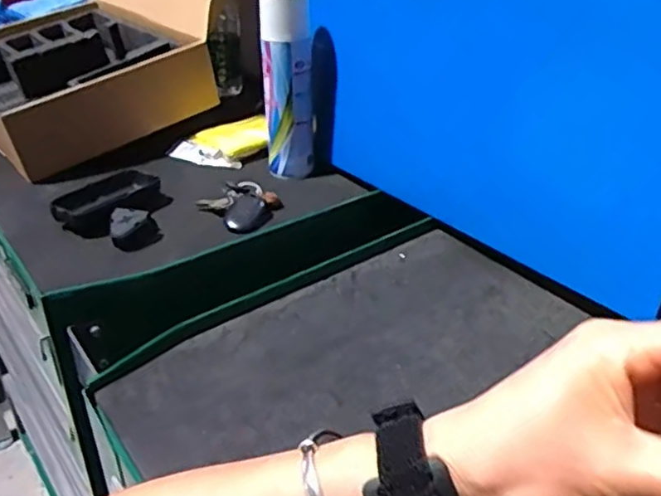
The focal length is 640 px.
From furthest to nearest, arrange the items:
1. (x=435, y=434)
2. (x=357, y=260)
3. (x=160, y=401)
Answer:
(x=357, y=260), (x=160, y=401), (x=435, y=434)

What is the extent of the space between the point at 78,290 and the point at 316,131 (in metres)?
0.32

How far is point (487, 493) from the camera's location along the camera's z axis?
9.69 inches

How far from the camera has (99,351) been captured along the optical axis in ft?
1.76

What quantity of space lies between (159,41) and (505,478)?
2.481ft

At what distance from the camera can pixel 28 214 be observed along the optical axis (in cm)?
64.5

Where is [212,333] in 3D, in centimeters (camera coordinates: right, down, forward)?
(-9.1, 6.5, 48.9)

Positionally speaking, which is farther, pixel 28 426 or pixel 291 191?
pixel 28 426

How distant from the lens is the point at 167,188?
707 mm

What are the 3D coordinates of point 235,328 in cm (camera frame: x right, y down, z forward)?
(-7.5, 6.3, 49.8)

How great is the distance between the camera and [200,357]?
0.47m

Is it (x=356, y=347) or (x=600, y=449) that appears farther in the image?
(x=356, y=347)

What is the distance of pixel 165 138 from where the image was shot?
2.675 feet

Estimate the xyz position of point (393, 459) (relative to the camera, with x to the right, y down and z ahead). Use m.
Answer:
(0.025, 0.086, 0.261)

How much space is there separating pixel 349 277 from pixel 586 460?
33.7cm

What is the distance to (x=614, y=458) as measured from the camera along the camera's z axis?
230 millimetres

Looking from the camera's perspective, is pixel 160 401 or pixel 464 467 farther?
pixel 160 401

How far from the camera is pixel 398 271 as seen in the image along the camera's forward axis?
0.57 metres

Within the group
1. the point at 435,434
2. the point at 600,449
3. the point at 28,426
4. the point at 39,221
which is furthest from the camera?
the point at 28,426

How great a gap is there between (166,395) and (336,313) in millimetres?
150

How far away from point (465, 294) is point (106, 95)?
1.645ft

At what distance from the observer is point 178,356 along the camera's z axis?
1.522 feet

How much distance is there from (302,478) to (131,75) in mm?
621
